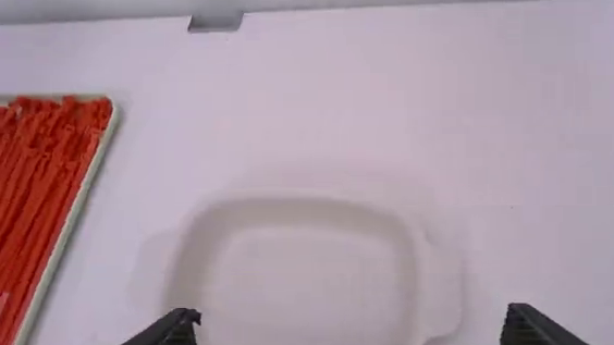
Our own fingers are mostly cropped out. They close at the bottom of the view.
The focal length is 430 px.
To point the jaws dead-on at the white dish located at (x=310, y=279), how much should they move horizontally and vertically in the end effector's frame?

left: 1.3 in, down: 5.9 in

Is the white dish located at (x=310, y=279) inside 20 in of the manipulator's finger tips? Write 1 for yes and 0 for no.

1

